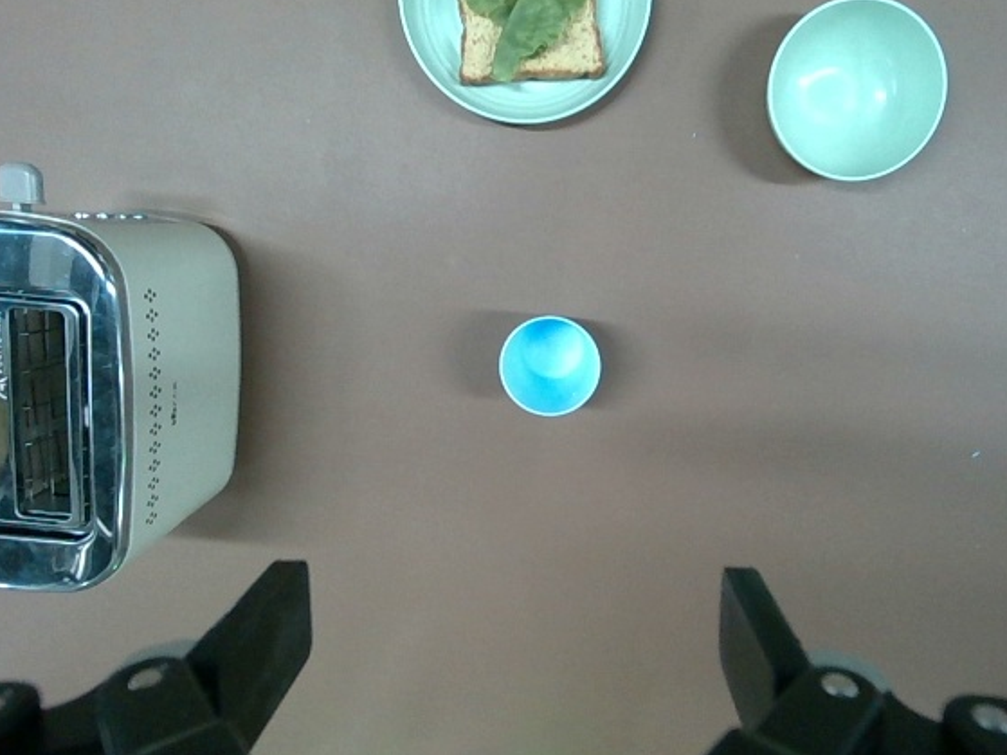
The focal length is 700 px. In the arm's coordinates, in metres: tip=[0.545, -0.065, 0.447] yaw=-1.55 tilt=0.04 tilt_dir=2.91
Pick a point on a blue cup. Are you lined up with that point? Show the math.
Blue cup: at (548, 359)
Going straight down, the gripper lands at: (554, 348)
Gap right in the image ≈ -0.005 m
Gap up in the image ≈ -0.010 m
Image right, in the arm's axes = (cos(yaw), sin(yaw)) = (cos(-1.55), sin(-1.55)) = (0.021, -1.000)
Image up, in the arm's axes = (-sin(yaw), cos(yaw)) = (1.000, 0.021)
Move = gap right × image right + gap up × image up = -0.005 × (0.021, -1.000) + (-0.010) × (1.000, 0.021) = (-0.010, 0.005) m
New position = tip + move = (0.545, -0.065) + (-0.010, 0.005) = (0.535, -0.060) m
Distance to move = √((-0.010)² + 0.005²) = 0.011 m
Lined up (within 0.02 m)? 0.011 < 0.02, so yes
